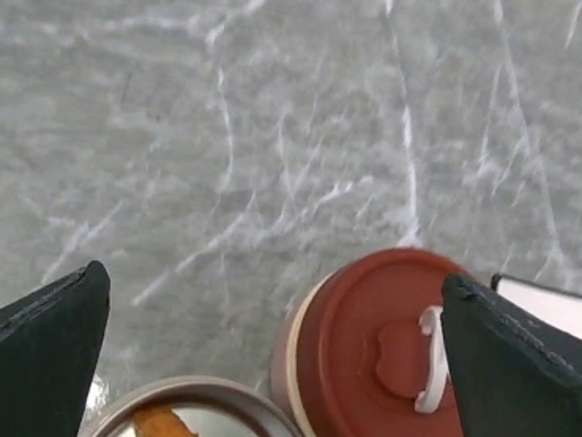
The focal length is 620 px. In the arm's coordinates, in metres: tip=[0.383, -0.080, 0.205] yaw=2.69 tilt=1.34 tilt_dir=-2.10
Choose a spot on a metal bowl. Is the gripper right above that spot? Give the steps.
Metal bowl: pixel (242, 426)
Spot straight below the gripper: (178, 380)
Gap right in the picture ≈ 0.037 m
Gap up in the picture ≈ -0.014 m
Picture right, in the arm's axes = (cos(yaw), sin(yaw)) = (cos(2.69), sin(2.69)) = (-0.900, 0.436)
Picture up, in the arm's axes = (-sin(yaw), cos(yaw)) = (-0.436, -0.900)
Move = gap right × picture right + gap up × picture up = 0.037 × (-0.900, 0.436) + (-0.014) × (-0.436, -0.900) = (-0.027, 0.029) m
Goal = tip + move = (0.383, -0.080) + (-0.027, 0.029) = (0.356, -0.051) m
Length of the move = √((-0.027)² + 0.029²) = 0.040 m
Lined up (within 0.02 m)? 0.040 ≥ 0.02, so no
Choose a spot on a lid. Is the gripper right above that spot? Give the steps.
Lid: pixel (371, 363)
Spot straight below the gripper: (178, 380)
Gap right in the picture ≈ 0.084 m
Gap up in the picture ≈ 0.011 m
Picture right, in the arm's axes = (cos(yaw), sin(yaw)) = (cos(2.69), sin(2.69)) = (-0.900, 0.436)
Picture up, in the arm's axes = (-sin(yaw), cos(yaw)) = (-0.436, -0.900)
Move = gap right × picture right + gap up × picture up = 0.084 × (-0.900, 0.436) + 0.011 × (-0.436, -0.900) = (-0.080, 0.027) m
Goal = tip + move = (0.383, -0.080) + (-0.080, 0.027) = (0.303, -0.053) m
Length of the move = √((-0.080)² + 0.027²) = 0.084 m
Lined up (within 0.02 m)? 0.084 ≥ 0.02, so no
